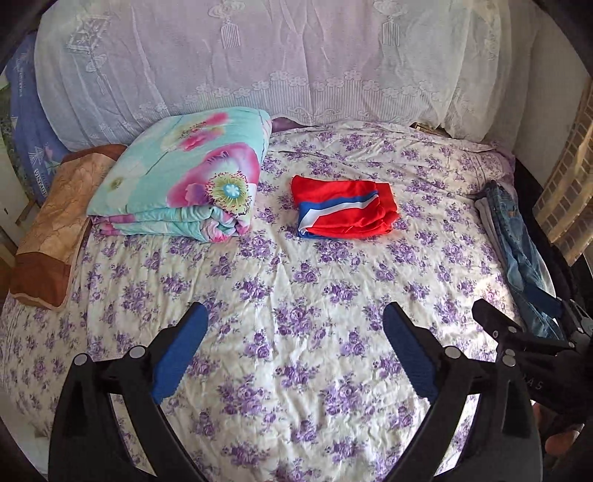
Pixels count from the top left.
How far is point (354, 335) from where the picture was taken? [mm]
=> Roughly 361 millimetres
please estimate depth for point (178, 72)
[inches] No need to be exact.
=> Roughly 18 inches
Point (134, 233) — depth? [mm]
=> Roughly 446 millimetres
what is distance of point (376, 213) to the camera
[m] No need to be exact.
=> Roughly 0.48 metres
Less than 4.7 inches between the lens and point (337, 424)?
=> No
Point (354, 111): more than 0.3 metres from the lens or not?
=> Yes
